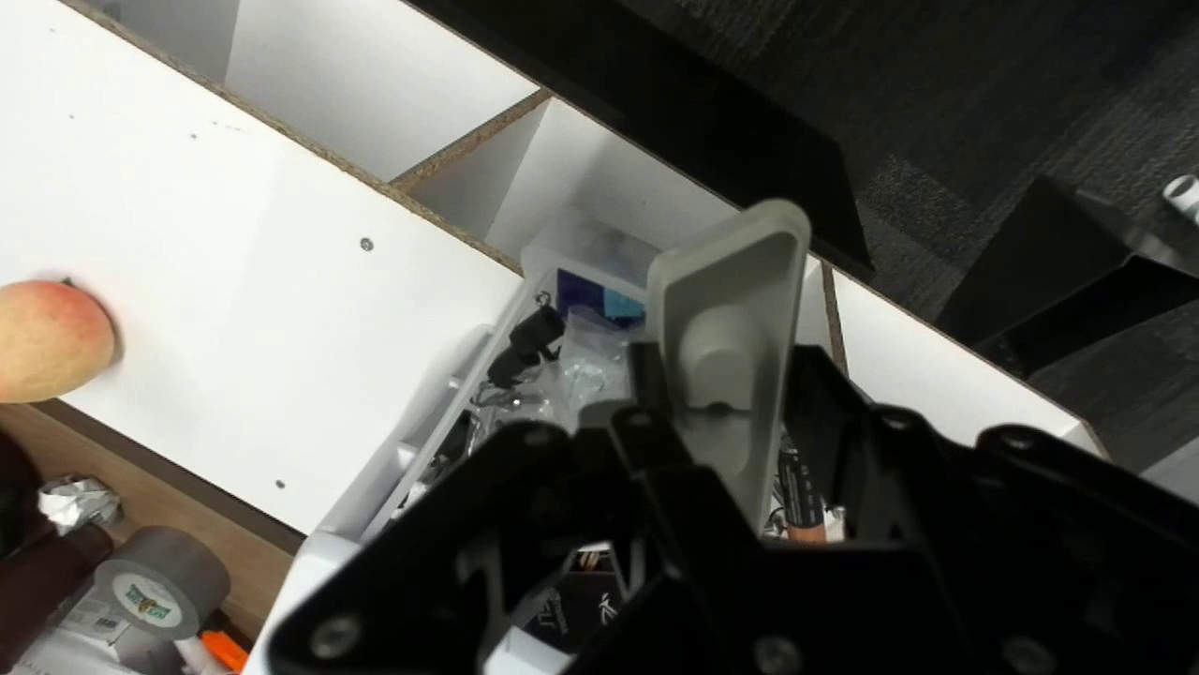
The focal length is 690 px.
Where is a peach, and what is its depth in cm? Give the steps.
Pixel: (56, 326)
Endpoints: (57, 282), (57, 396)
Size in pixels = 396 - 282 = 114 px
True size ≈ 6.9 cm
Distance from the camera = focal length · true size / size in pixels = 690 · 6.9 / 114 = 41.8 cm
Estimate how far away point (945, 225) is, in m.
1.071
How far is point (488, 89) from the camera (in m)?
0.625
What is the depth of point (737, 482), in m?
0.176
